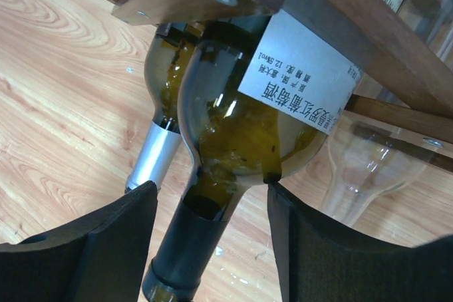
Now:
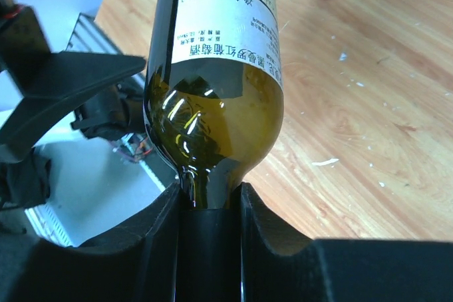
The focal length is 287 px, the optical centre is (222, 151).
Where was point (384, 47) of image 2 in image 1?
[258, 241]
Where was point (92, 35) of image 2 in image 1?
out of view
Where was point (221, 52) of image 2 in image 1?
moved
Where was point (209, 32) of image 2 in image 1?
moved
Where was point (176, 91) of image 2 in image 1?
moved
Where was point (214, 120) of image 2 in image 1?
moved
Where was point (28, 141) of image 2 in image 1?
moved
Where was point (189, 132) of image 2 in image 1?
moved
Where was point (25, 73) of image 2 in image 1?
out of view
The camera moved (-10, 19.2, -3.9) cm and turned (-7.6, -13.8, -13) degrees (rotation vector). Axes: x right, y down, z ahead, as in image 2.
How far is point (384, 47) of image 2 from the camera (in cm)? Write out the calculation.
In image 1: (258, 241)
Lens distortion: small
Corrected for the turn = (258, 241) rotated by (7.6, 13.8, 13) degrees = (311, 218)
Parallax in y = 218 - 47 = 171 px
Pixels from centre = 218 - 151 = 67 px
Depth = (focal length * move down - pixels from centre * move ahead) / parallax = (287 * 19.2 - 67 * (-3.9)) / 171 = (5510.4 - (-261.3)) / 171 = 5771.7 / 171 = 33.8 cm
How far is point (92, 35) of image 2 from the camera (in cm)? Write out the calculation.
In image 1: out of view, so can't triangulate
Estimated depth: about 62.2 cm
